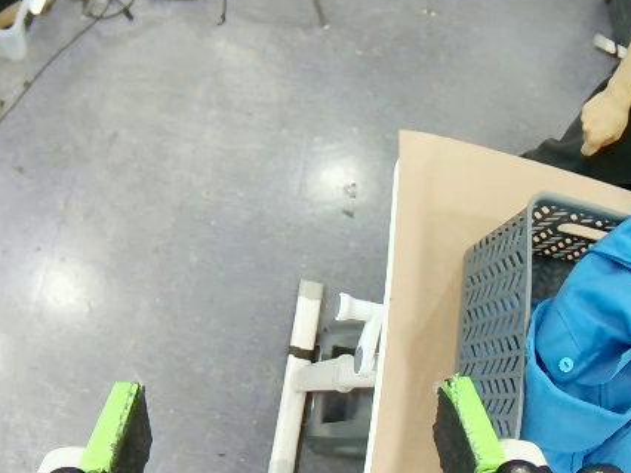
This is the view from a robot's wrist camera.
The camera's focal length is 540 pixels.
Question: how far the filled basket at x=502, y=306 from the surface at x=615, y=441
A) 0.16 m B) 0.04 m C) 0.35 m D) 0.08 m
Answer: A

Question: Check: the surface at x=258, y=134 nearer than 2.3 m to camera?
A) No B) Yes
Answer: B

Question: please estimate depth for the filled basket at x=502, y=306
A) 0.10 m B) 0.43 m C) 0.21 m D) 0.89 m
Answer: B

